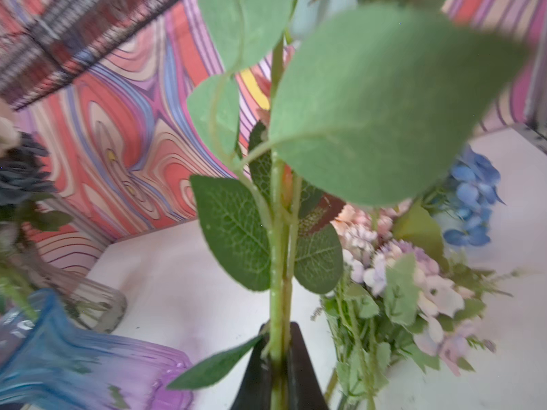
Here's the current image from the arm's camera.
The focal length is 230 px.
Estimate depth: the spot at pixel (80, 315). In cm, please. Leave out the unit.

47.0

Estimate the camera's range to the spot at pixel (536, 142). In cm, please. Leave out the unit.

34.7

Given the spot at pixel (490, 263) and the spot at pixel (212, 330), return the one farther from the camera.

spot at pixel (212, 330)

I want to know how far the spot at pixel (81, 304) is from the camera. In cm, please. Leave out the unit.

46.8

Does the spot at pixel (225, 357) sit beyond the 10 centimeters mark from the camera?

Nope

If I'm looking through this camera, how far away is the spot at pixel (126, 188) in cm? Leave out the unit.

69.0

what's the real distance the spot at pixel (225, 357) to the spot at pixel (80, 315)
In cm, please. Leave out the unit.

57.2

